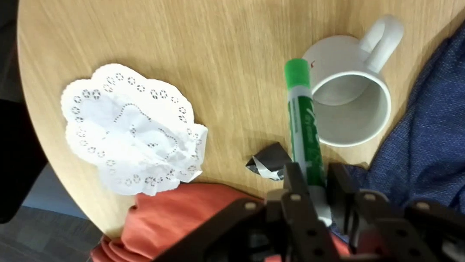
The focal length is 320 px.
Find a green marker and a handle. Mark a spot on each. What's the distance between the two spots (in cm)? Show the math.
Green marker: pixel (305, 145), depth ≈ 17.9 cm
Handle: pixel (379, 43), depth ≈ 29.8 cm
Gap across the image ≈ 13.0 cm
Depth gap = 29.8 - 17.9 = 11.9 cm
Straight-line distance = √(gap across the image² + depth gap²) = √(13.0² + 11.9²) = 17.6 cm
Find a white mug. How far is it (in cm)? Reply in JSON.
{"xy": [346, 59], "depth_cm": 31.2}
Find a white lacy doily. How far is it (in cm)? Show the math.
Location: (134, 134)
Edge pixels: (94, 72), (172, 188)
Span in pixels = √((172 - 94)² + (188 - 72)²) = 140 px
True span ≈ 19.8 cm
Distance = focal length × true span / span in pixels = 320 × 19.8 / 140 = 45.3 cm
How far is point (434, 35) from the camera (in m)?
0.365
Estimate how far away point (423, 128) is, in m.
0.417
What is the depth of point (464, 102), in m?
0.394
